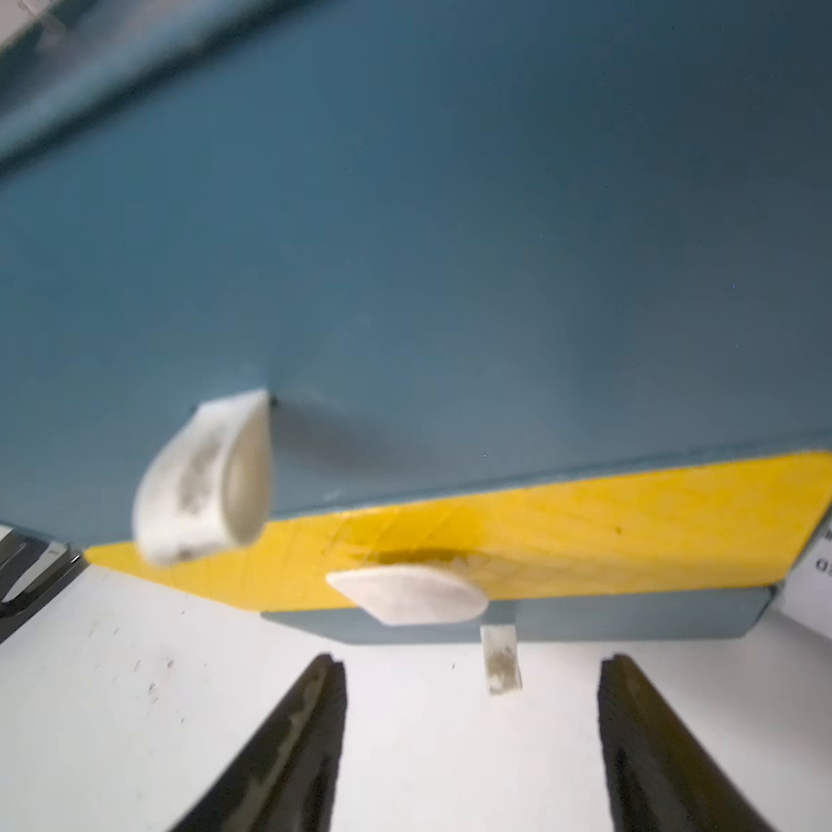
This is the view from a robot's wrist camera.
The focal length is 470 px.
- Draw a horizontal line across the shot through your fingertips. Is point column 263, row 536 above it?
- Yes
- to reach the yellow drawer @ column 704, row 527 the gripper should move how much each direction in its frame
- Right by 2.0 inches, up by 1.0 inches, forward by 0.6 inches
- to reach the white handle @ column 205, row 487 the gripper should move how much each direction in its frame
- Left by 1.2 inches, up by 2.2 inches, back by 0.7 inches
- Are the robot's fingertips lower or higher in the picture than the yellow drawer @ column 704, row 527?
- Lower
